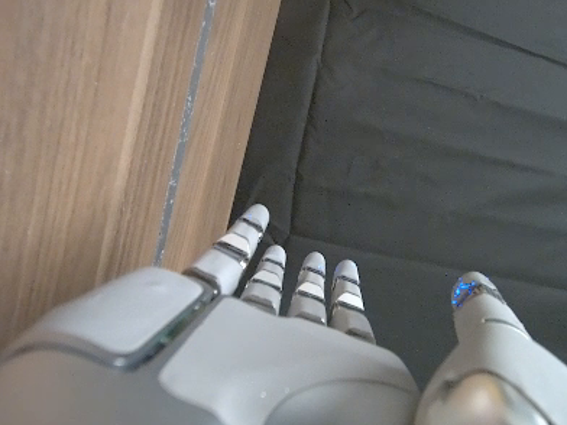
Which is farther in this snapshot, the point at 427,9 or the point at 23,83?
the point at 427,9

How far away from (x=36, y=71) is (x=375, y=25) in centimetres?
49.5

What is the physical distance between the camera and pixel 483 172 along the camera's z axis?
22.03 inches

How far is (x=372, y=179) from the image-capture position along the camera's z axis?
1.821 ft

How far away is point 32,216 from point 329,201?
0.445 metres

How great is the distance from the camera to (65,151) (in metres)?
0.169

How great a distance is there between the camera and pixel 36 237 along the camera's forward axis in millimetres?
165

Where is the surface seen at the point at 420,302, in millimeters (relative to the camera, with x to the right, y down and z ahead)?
(270, 164, 592)

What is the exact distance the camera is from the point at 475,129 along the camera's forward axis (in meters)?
0.546

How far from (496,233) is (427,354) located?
263mm

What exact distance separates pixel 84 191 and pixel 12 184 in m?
0.040

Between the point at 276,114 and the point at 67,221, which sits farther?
the point at 276,114

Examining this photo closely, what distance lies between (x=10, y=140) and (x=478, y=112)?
24.23 inches

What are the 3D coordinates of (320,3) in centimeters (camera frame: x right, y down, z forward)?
(6.0, -29.3, 51.1)

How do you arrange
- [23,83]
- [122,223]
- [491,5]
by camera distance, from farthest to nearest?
1. [491,5]
2. [122,223]
3. [23,83]

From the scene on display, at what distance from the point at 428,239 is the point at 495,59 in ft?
0.989

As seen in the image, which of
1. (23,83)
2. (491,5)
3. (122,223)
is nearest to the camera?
(23,83)

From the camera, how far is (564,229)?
22.96 inches

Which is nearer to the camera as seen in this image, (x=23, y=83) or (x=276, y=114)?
(x=23, y=83)

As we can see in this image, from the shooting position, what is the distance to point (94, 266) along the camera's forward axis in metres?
0.209

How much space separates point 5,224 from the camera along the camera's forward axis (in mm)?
148

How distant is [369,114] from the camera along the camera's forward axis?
0.538 meters

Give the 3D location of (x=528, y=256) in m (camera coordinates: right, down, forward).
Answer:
(0.494, 0.082, 0.590)
